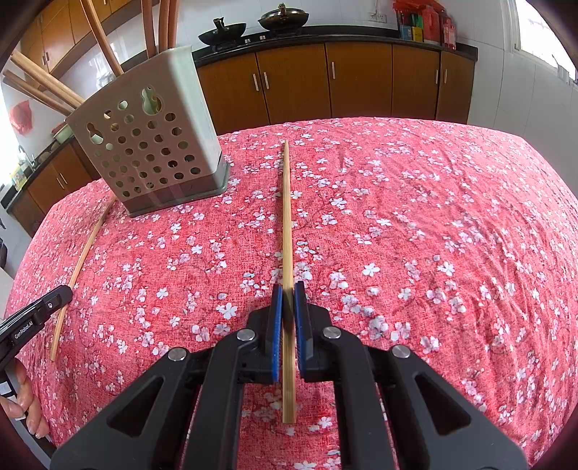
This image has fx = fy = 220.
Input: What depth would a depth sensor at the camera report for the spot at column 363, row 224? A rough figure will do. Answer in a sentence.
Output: The spot at column 363, row 224 has a depth from the camera of 0.16 meters.
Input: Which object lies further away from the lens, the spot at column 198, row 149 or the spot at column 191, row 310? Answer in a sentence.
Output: Of the spot at column 198, row 149 and the spot at column 191, row 310, the more remote from the camera is the spot at column 198, row 149.
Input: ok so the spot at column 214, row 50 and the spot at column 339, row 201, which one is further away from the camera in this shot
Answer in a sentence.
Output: From the camera's viewpoint, the farther of the spot at column 214, row 50 and the spot at column 339, row 201 is the spot at column 214, row 50.
